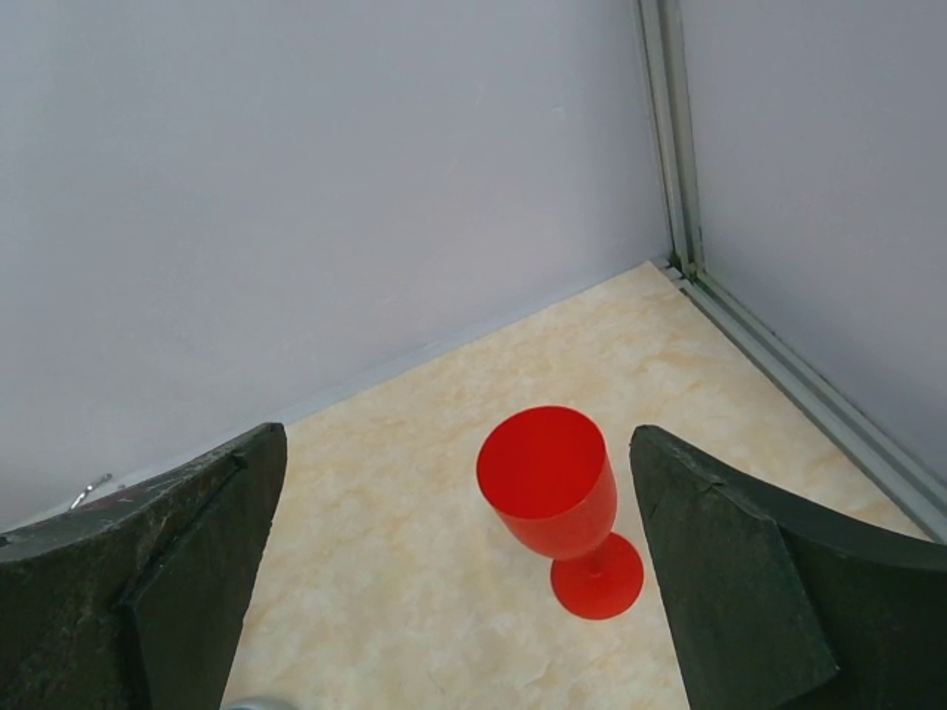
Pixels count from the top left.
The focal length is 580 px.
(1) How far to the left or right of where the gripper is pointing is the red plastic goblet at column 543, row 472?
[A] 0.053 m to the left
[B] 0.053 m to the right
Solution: [B] 0.053 m to the right
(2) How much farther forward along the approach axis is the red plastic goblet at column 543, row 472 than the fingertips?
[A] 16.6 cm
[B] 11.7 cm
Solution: [B] 11.7 cm
